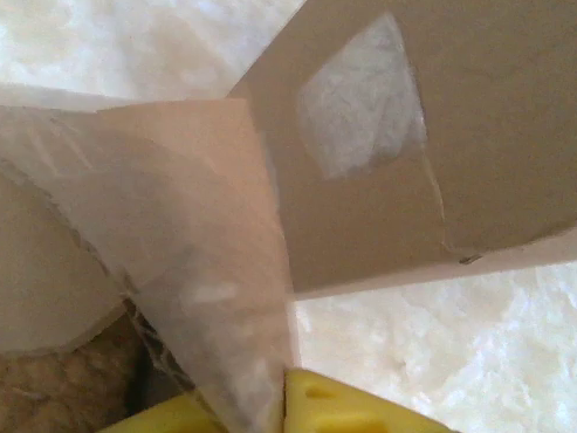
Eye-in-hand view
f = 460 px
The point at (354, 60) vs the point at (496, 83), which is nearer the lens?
It looks like the point at (496, 83) is nearer.
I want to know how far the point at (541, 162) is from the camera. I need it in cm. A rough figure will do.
I'd estimate 12 centimetres.
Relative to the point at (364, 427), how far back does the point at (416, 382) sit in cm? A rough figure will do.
27 centimetres.
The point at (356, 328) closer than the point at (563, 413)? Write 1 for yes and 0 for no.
1
